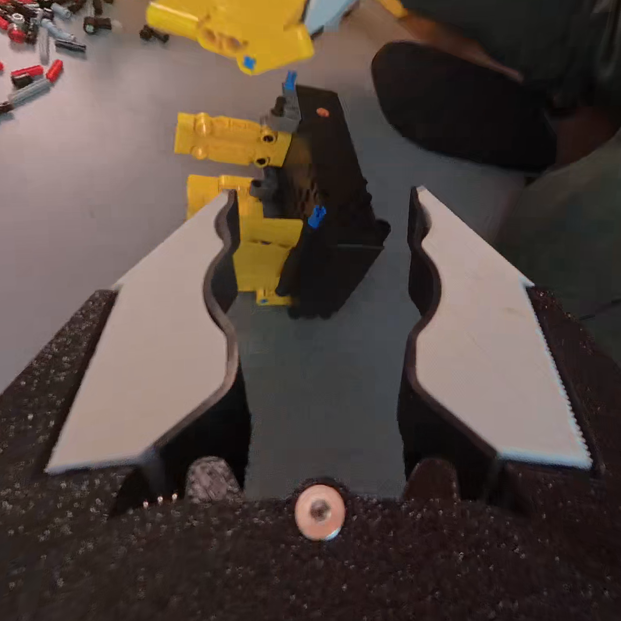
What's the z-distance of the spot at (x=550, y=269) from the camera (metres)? 0.244m
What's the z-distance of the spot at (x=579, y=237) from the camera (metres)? 0.237m
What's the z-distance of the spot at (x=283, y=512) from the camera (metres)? 0.058m
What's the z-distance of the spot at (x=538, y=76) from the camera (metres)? 0.349m
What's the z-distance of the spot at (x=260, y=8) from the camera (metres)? 0.140m
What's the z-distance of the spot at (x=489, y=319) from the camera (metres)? 0.085m
